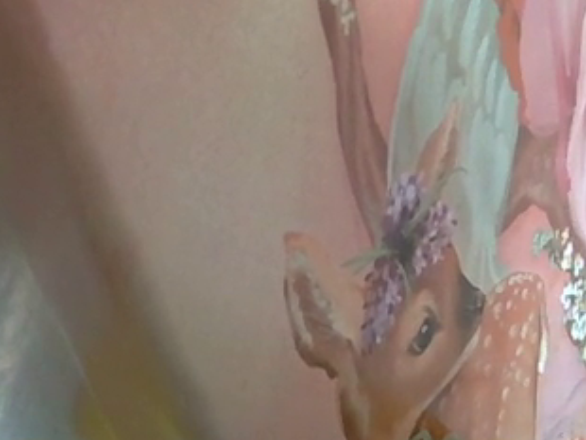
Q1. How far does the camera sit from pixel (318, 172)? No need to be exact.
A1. Approximately 7cm.

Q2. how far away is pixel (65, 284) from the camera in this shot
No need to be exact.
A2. Looks like 6cm.

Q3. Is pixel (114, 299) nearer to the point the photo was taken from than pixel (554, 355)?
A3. Yes.

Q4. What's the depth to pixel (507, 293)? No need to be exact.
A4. 10cm.

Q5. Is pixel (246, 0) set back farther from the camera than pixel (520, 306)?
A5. No.

